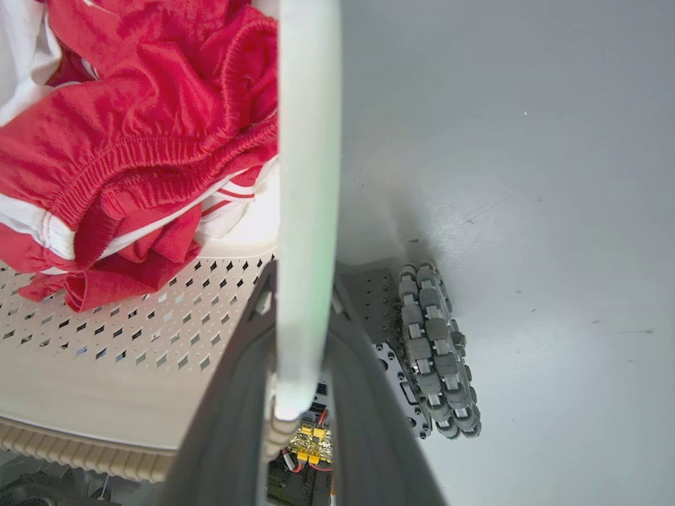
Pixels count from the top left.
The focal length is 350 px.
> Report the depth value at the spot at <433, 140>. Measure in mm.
406 mm
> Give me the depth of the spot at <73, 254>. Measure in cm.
16.9 cm
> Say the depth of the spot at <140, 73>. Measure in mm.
170 mm
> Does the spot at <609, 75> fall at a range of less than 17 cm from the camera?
no
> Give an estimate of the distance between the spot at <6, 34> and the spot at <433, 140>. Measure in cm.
38.0 cm
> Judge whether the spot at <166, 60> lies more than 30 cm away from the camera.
no
